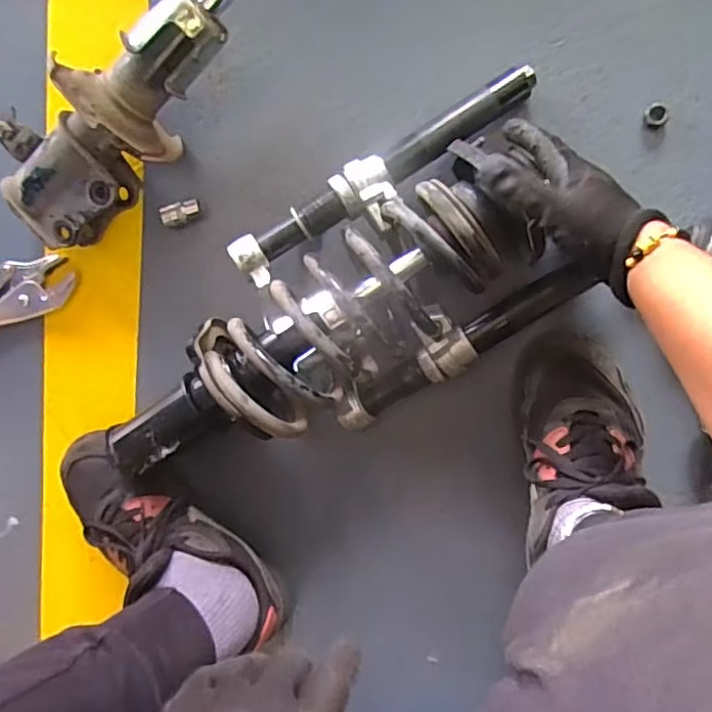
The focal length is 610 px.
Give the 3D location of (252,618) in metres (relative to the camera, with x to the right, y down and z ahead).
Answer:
(-0.095, 0.240, 0.559)

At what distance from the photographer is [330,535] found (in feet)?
2.09

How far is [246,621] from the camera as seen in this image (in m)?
0.55

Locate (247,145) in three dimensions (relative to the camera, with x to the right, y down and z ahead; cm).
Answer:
(-11.0, -21.3, 62.0)

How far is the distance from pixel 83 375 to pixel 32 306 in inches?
3.47

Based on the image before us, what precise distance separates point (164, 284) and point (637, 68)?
505 mm

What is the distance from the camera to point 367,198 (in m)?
0.53

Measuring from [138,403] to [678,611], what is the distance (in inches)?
23.23

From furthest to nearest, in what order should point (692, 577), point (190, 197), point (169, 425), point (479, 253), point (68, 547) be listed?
point (68, 547), point (190, 197), point (169, 425), point (479, 253), point (692, 577)

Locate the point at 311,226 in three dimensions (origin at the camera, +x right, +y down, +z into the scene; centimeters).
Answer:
(-3.9, -11.5, 54.2)

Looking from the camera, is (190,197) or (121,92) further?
(190,197)

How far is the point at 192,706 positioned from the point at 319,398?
260mm

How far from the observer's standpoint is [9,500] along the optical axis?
0.69 metres

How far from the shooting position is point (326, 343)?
49.6cm

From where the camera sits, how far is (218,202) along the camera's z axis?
2.048 ft

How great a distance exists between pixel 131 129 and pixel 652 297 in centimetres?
45.4

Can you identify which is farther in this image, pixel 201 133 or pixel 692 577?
pixel 201 133

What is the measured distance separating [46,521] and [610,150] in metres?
0.70

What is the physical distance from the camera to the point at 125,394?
657 mm

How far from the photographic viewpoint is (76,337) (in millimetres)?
652

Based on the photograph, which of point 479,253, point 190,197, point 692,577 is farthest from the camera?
point 190,197

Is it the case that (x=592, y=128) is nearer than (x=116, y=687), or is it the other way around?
(x=116, y=687)

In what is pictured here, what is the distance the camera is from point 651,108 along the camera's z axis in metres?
0.56
